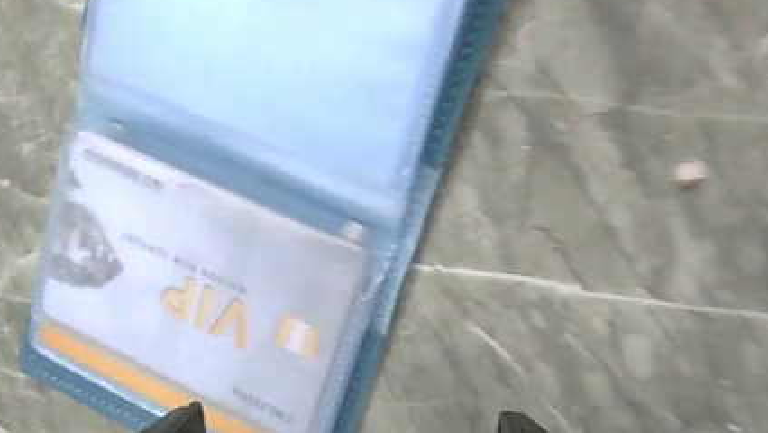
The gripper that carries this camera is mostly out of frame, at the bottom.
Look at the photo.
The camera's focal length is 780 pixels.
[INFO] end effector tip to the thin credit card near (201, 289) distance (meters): 0.075
